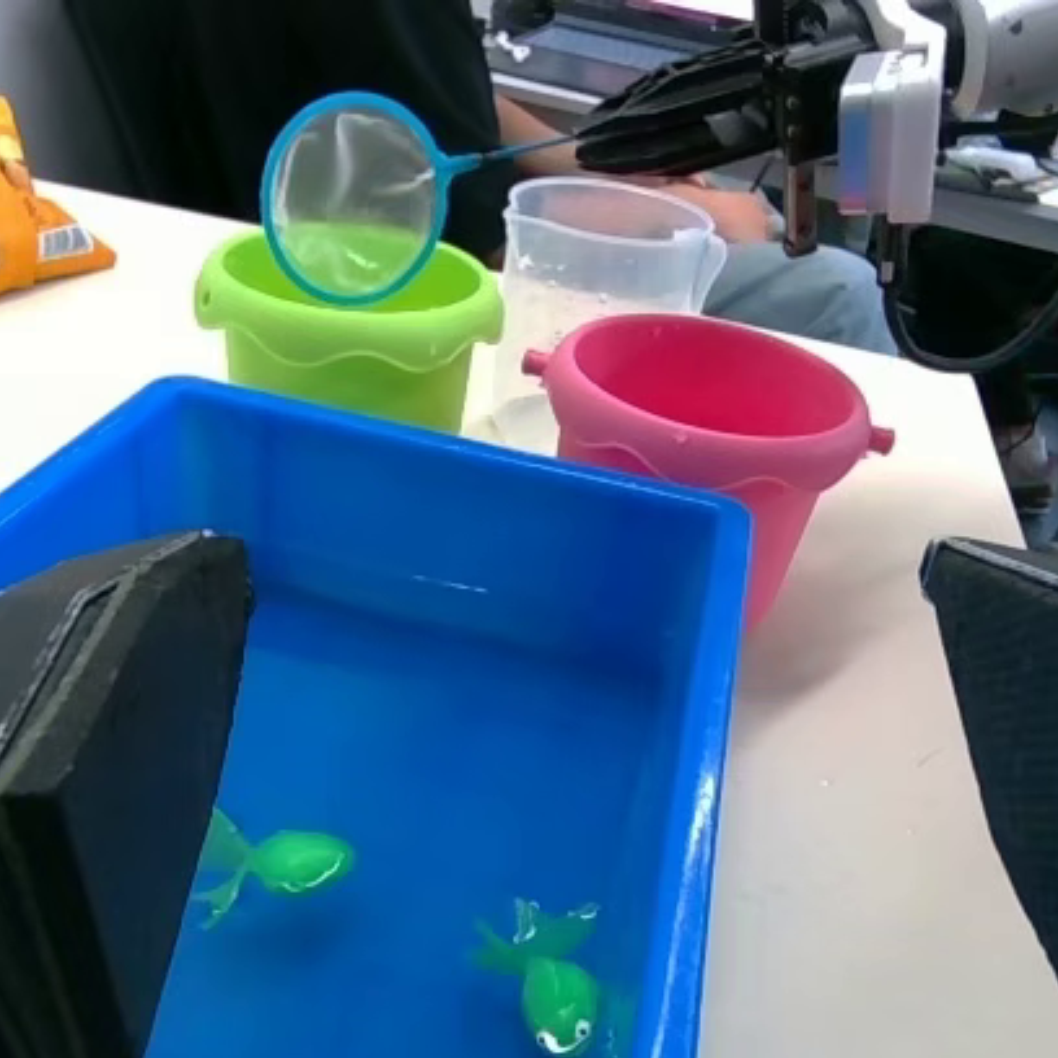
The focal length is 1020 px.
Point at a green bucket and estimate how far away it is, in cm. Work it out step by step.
Position in the image: (392, 361)
Opposite edges: (198, 281), (473, 345)
Size in pixels = √((473 - 198)² + (345 - 281)²) = 282 px
Actual size ≈ 10.1 cm
Distance = focal length · actual size / size in pixels = 1020 · 10.1 / 282 = 36.5 cm
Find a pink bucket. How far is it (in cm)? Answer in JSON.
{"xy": [685, 400], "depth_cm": 40.2}
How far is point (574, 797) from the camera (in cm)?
28.3
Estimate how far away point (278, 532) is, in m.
0.339
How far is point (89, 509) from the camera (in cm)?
28.5
